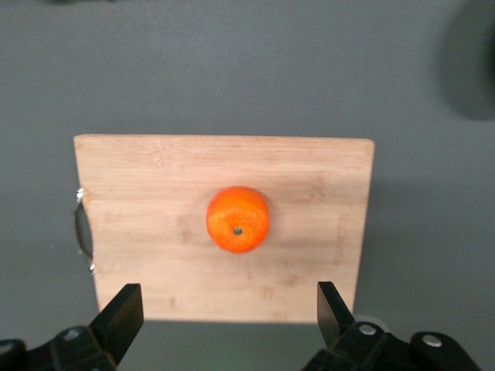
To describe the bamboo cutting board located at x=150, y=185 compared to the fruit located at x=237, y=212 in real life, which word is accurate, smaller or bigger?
bigger
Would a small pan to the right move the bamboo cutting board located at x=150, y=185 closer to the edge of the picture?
yes
